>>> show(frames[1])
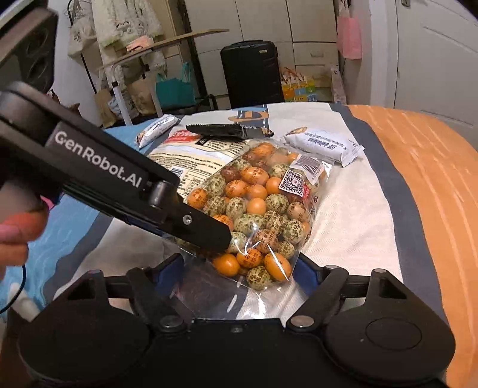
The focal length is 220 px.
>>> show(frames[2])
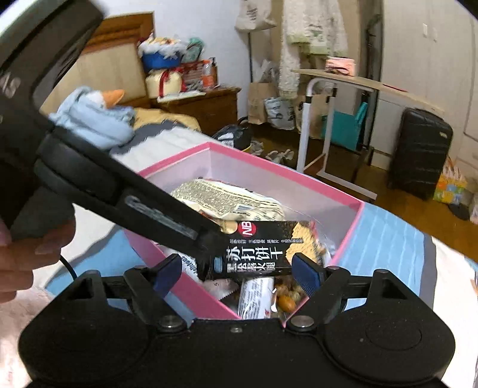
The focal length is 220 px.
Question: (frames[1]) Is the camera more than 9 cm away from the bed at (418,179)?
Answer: yes

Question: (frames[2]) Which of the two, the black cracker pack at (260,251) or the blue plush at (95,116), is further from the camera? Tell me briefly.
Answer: The blue plush.

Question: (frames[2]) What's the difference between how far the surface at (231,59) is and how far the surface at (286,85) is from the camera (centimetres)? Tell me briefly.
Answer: Just about 27.4 cm.

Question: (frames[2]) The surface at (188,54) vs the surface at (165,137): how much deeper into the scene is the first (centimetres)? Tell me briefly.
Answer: About 32.4 cm.

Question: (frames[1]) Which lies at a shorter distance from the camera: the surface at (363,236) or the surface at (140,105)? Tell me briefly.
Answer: The surface at (363,236) is closer to the camera.

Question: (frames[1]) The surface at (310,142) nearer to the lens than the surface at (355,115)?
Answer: yes

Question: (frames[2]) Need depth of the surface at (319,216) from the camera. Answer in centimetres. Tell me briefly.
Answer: The surface at (319,216) sits about 31.1 cm away.

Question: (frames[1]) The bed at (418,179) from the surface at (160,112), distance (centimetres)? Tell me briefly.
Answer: Around 142.5 cm.

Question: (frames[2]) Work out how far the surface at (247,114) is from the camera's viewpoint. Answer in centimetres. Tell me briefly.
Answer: Maybe 176.1 cm.

